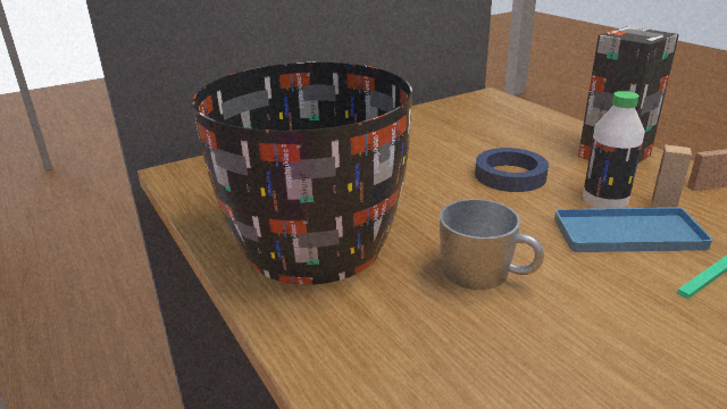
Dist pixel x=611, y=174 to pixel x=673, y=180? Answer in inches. 3 inches
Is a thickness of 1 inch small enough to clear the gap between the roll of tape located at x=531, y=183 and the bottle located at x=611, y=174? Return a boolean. true
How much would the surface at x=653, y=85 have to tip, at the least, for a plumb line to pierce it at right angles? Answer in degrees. 90 degrees
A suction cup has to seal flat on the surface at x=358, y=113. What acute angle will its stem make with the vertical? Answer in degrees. 85 degrees
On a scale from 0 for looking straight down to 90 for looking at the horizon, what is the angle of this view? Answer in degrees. 61 degrees
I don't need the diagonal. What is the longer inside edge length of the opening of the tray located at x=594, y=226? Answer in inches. 6 inches
